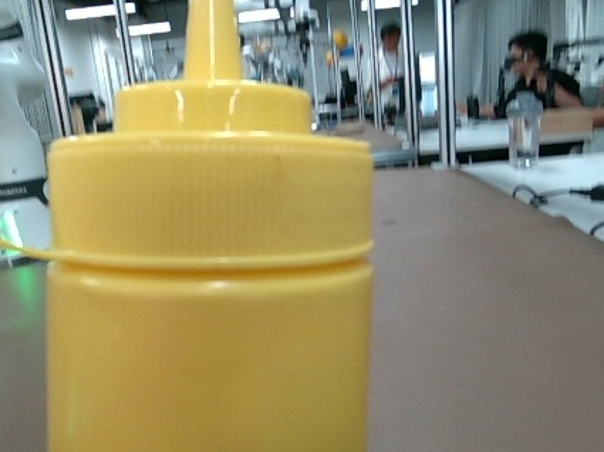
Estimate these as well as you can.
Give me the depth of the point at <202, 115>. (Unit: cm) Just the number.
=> 8.8
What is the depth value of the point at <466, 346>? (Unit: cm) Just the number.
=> 53.6
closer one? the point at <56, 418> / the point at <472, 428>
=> point at <56, 418>
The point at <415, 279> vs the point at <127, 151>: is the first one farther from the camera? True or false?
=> true
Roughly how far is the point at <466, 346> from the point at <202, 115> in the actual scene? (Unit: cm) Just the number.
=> 49.9
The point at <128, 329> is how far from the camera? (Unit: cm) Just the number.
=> 7.9
